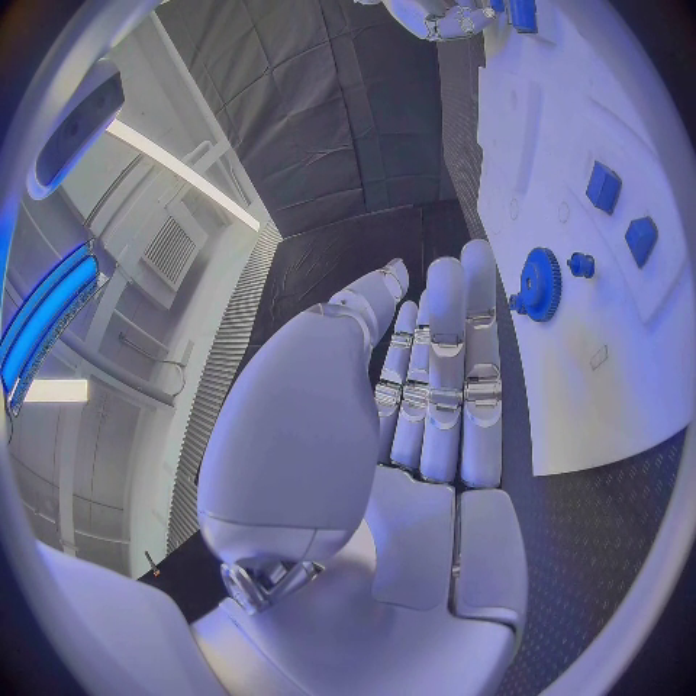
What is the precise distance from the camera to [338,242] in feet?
3.650

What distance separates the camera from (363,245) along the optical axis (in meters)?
1.035

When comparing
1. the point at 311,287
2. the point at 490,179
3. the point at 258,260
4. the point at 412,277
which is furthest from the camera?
the point at 258,260

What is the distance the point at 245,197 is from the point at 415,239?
2.400 meters

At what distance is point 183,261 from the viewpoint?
136.2 centimetres

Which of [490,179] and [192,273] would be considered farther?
[192,273]

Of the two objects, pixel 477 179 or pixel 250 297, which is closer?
pixel 477 179

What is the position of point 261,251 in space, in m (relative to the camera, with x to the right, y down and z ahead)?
(-0.746, -0.645, 1.452)

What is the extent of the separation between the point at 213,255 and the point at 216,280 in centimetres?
46.2

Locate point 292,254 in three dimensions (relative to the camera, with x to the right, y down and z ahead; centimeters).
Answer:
(-40.5, -51.3, 124.0)

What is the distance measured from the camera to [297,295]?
106.4 centimetres

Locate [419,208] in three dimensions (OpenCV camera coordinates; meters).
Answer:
(0.403, -0.670, 1.015)

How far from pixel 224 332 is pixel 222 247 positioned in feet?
3.586

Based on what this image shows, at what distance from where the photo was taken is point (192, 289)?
1.636 m

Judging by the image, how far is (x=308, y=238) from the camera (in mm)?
1247

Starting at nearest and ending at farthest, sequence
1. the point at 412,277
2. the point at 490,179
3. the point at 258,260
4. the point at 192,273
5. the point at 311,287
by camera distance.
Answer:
the point at 490,179
the point at 412,277
the point at 311,287
the point at 258,260
the point at 192,273

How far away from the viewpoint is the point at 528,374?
0.175 m

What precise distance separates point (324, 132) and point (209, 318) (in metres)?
1.378

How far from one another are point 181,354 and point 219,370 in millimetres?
591

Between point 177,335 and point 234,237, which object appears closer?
point 177,335

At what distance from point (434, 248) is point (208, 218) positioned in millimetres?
2360

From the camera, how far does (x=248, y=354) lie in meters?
1.051

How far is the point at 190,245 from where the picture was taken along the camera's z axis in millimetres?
1417
